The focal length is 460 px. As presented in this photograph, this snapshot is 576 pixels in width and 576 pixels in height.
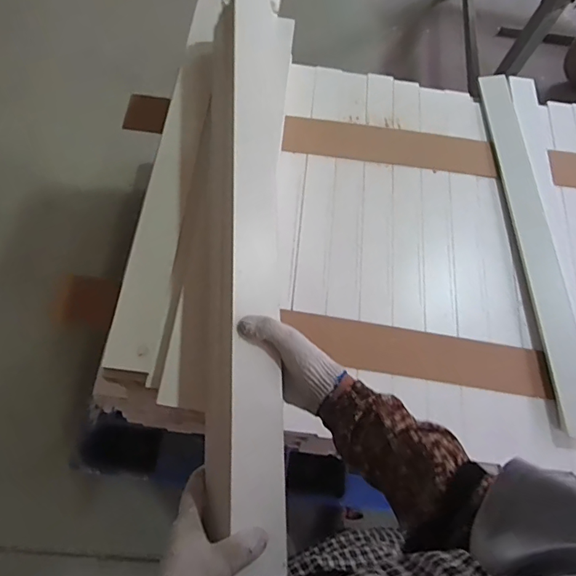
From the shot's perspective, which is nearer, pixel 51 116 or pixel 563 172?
pixel 563 172

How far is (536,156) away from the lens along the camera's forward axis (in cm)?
95.7

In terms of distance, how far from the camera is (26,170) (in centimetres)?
155.2

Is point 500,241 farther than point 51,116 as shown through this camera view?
No

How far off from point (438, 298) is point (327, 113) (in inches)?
17.74

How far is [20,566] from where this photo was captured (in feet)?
3.805

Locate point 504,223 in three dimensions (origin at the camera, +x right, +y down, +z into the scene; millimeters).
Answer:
(419, -126, 898)

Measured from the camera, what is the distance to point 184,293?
2.029ft

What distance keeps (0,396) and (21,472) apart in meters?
0.214

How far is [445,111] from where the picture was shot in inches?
39.04

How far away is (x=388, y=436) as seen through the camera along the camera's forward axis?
48.8cm

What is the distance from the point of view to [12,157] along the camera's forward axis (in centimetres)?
153.8

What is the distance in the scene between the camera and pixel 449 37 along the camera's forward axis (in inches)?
67.13

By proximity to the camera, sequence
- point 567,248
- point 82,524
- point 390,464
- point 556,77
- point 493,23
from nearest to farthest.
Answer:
1. point 390,464
2. point 567,248
3. point 82,524
4. point 556,77
5. point 493,23

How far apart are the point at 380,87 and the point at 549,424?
0.728m

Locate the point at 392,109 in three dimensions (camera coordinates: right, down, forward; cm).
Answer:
(22.5, -38.4, 97.6)

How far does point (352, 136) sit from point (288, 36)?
0.236 m

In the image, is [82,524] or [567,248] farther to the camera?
[82,524]

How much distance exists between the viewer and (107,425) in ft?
3.700

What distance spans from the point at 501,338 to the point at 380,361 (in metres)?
0.221

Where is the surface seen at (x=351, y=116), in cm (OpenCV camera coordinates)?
(13.5, -36.5, 96.5)

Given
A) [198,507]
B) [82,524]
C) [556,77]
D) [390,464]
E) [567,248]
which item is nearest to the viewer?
[390,464]

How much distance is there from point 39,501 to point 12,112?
1242 mm
